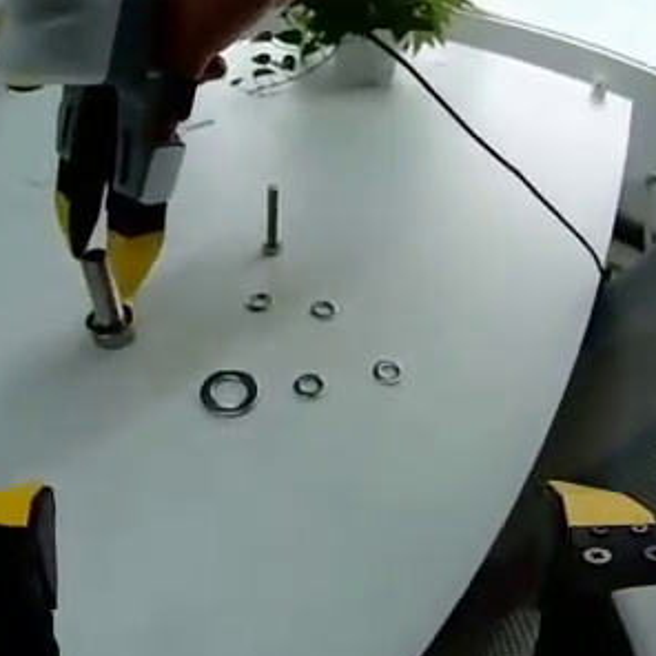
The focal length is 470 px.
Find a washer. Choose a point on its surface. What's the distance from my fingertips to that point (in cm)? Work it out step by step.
Where the fingertips would meet: at (295, 509), depth ≈ 11.6 cm
Washer: at (216, 380), depth ≈ 28.1 cm
Ahead = object depth − fingertip depth = 28.1 − 11.6 = 16.5 cm
Right of the fingertips ≈ -4.4 cm
Down from the fingertips ≈ -0.3 cm
Total distance = √(ahead² + right² + down²) = √(16.5² + (-4.4)² + (-0.3)²) = 17.1 cm
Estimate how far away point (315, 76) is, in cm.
97.0
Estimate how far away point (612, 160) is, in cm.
70.5
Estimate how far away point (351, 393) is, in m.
0.276
